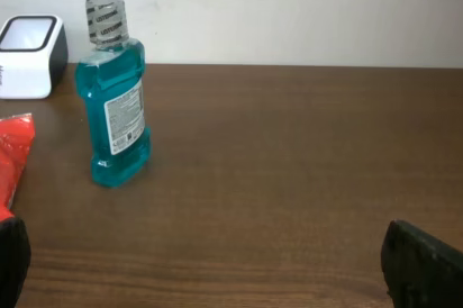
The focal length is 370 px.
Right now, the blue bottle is 23 cm from the gripper tips.
